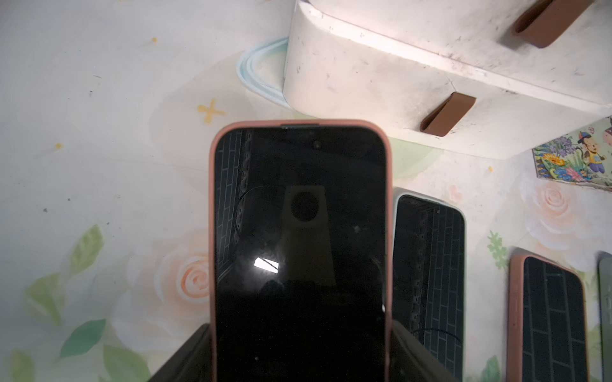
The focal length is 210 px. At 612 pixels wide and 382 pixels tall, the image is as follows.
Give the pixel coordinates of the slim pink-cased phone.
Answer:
[300,251]

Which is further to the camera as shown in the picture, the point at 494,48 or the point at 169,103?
the point at 169,103

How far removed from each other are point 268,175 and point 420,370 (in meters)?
0.08

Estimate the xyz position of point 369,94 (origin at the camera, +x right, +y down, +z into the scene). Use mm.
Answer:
(56, -82, 170)

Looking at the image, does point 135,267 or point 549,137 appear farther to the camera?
point 549,137

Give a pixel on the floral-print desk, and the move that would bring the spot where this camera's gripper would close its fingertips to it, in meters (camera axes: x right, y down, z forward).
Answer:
(109, 172), offset (-0.143, -0.074, 0.066)

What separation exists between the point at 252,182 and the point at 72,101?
0.19 m

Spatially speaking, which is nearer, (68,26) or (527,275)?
(68,26)

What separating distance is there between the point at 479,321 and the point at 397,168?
14.7 cm

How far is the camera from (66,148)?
0.524ft

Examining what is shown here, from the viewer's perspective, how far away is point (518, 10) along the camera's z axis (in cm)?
11.7

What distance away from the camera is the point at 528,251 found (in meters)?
0.22

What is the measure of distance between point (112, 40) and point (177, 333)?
0.23m

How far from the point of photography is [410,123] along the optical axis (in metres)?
0.19

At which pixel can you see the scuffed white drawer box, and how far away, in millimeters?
[381, 82], 159 millimeters

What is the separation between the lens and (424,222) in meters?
0.19

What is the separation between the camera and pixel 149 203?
162mm

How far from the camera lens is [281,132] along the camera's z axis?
0.288ft

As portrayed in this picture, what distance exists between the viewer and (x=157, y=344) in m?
0.14

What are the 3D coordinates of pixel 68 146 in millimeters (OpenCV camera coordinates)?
(-172, -41, 160)
